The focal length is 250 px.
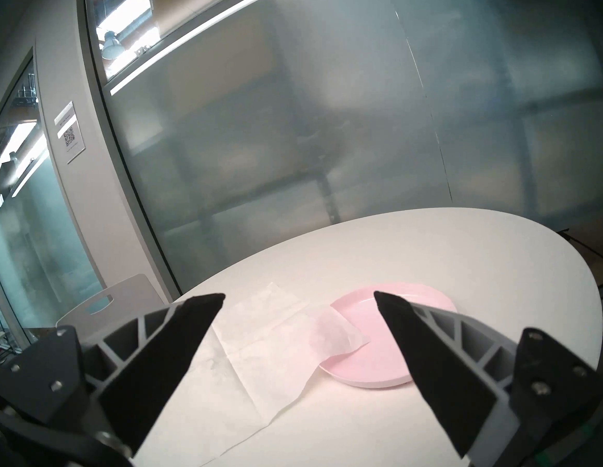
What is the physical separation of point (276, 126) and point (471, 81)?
0.71m

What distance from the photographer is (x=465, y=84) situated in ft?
2.49

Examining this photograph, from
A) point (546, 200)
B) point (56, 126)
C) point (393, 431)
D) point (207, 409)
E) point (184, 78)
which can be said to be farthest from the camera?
point (56, 126)

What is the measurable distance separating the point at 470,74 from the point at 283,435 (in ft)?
3.53

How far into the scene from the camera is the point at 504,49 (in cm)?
68.0

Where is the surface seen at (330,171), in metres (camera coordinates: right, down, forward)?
(0.111, -0.242, 0.966)

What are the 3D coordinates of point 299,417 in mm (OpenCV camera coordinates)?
(-2, 185, 236)

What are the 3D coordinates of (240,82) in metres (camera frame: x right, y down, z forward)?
(-0.238, -0.598, 0.940)

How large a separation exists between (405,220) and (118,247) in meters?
1.42

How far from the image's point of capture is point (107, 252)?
131.3 centimetres

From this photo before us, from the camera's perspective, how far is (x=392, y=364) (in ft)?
0.86

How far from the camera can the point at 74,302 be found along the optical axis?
1.70 m

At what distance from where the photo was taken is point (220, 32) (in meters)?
0.89

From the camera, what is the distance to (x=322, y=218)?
103.3 cm

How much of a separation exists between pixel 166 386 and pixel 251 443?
21.5 cm

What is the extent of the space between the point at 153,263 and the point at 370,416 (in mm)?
1314

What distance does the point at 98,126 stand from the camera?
1.07 meters

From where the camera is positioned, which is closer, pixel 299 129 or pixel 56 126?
pixel 299 129

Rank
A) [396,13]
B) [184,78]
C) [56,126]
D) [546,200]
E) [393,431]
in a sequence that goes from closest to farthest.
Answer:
[393,431]
[396,13]
[546,200]
[184,78]
[56,126]

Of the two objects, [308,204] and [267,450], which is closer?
[267,450]

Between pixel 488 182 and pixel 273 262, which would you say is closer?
pixel 273 262

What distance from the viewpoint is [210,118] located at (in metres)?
1.01

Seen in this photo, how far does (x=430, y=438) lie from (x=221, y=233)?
1.12 metres
